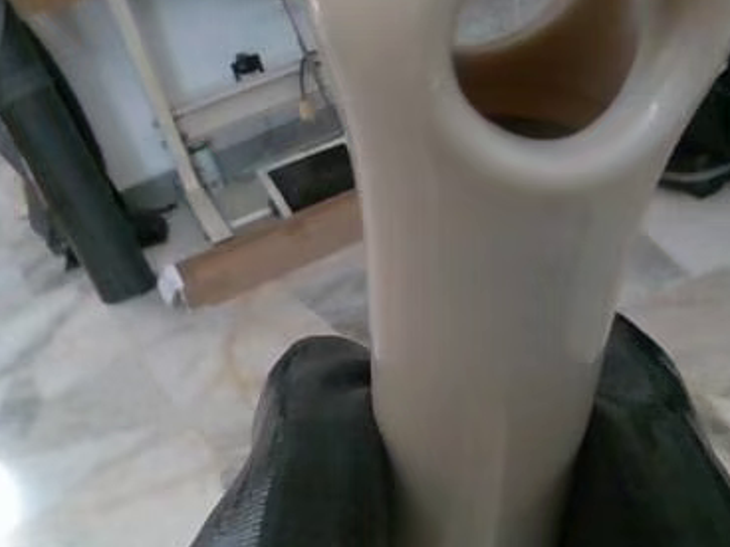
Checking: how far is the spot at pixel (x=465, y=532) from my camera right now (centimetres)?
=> 7.8
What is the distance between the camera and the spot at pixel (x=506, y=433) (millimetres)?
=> 71
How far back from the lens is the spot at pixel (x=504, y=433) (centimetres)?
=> 7.1
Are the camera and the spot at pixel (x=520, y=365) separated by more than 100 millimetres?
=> No.
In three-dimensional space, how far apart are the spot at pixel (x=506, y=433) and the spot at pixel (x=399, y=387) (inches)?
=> 0.4
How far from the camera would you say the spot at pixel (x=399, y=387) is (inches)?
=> 2.8
